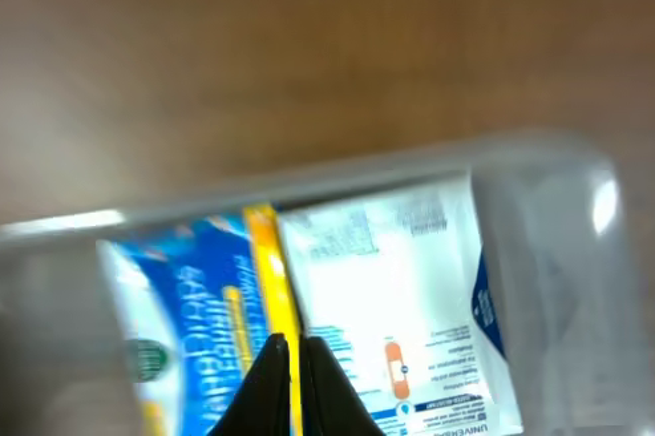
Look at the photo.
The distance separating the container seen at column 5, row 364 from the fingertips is 22.7 cm.
